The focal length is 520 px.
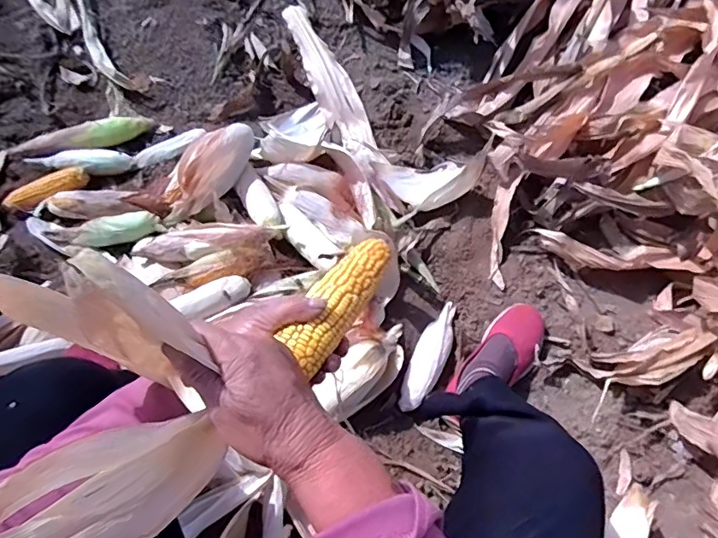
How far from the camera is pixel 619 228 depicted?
1.041 m

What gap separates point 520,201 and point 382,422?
504mm

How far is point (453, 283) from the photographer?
103.0 centimetres

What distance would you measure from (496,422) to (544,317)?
1.405 ft

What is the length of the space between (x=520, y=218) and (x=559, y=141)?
7.10 inches

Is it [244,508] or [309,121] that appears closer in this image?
[244,508]

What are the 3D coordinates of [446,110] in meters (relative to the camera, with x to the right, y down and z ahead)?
(0.182, -0.330, 1.080)

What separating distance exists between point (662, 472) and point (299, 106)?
40.42 inches

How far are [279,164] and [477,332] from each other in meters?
0.515

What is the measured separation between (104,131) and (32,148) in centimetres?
14.4

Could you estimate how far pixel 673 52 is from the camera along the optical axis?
1209 millimetres

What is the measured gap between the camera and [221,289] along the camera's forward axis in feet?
2.823

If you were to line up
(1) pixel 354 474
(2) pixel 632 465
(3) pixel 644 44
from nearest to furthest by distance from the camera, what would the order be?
1. (1) pixel 354 474
2. (2) pixel 632 465
3. (3) pixel 644 44

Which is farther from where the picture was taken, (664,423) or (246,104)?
(246,104)

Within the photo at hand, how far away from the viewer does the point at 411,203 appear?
42.07 inches

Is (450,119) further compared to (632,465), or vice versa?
(450,119)

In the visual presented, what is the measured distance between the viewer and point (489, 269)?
100.9cm

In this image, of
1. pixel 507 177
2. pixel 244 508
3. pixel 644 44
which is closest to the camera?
pixel 244 508

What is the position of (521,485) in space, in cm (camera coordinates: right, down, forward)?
(14.6, 19.4, 46.5)

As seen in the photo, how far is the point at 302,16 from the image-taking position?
4.173 feet

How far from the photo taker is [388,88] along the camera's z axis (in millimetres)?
1221

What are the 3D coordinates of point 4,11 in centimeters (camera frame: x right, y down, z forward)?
(-81.5, -59.3, 119.5)

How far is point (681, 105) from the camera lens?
99.3 centimetres
